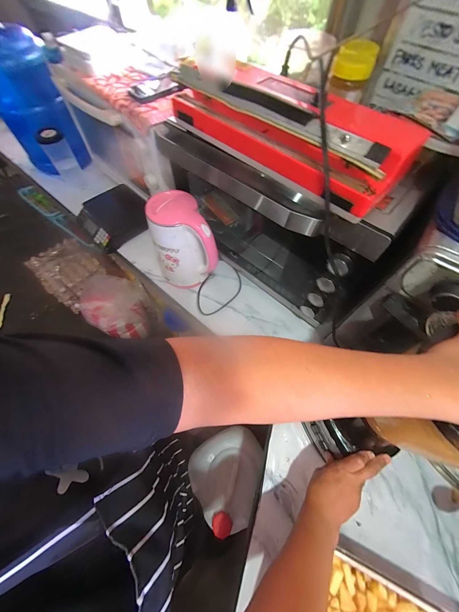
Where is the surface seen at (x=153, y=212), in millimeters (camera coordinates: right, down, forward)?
(-168, -206, 503)

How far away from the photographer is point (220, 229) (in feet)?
2.262

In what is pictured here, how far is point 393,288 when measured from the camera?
0.371m

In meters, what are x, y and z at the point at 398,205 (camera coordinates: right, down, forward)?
(0.290, -0.171, 0.391)

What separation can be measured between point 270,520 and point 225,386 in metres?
0.459

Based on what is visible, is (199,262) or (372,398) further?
(199,262)

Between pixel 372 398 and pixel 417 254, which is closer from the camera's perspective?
pixel 372 398

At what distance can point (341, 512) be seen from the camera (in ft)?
1.212

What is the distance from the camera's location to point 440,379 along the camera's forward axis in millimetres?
180

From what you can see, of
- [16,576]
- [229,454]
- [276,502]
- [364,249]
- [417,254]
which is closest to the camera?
[16,576]

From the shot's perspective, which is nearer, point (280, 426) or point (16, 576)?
point (16, 576)

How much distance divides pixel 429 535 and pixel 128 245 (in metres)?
1.069

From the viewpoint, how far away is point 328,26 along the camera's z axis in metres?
0.509

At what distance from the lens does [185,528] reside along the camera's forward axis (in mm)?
457

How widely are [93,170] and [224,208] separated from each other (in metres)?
0.772

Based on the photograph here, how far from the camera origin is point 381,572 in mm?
365

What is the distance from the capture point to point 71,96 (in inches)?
26.63

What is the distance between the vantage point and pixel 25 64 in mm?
679

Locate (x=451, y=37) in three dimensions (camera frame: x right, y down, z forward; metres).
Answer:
(0.395, -0.478, 0.406)

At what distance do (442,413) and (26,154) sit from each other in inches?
56.94

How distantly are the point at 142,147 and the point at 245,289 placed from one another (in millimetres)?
486

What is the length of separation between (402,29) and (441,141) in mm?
274

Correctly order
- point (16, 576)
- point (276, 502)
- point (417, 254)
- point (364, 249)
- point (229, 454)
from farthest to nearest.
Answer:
point (229, 454)
point (276, 502)
point (364, 249)
point (417, 254)
point (16, 576)
